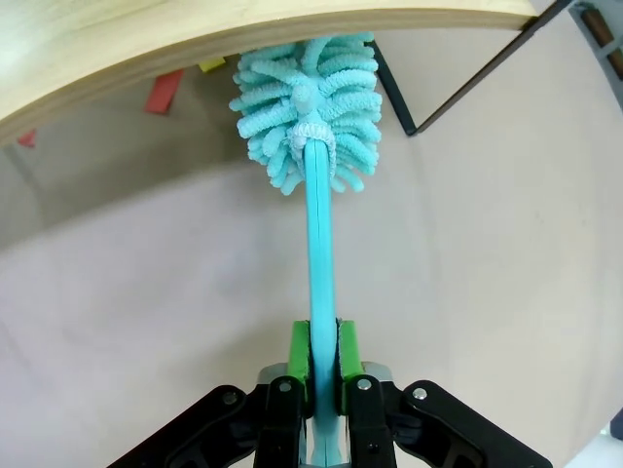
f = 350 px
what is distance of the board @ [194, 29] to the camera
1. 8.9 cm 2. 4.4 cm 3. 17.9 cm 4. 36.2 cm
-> 1
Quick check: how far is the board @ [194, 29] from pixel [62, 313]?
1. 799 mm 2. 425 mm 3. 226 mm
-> 3
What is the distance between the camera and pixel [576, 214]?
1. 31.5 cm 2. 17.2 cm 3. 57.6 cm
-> 1
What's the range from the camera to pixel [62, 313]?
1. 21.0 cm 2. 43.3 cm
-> 1
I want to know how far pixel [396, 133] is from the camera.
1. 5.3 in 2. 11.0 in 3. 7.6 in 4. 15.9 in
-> 2
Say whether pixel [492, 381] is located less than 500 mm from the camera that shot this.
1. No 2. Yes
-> 2
